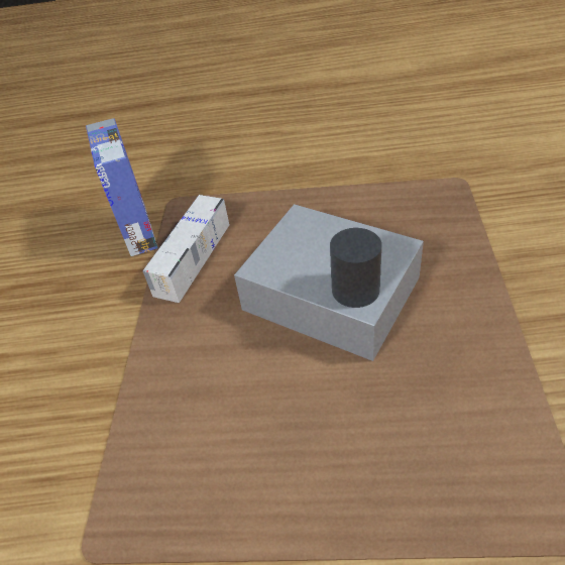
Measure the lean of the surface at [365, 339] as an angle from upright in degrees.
0
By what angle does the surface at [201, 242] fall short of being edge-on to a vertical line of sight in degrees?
1
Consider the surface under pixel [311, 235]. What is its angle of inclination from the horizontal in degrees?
0
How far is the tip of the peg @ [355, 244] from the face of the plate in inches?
1.5
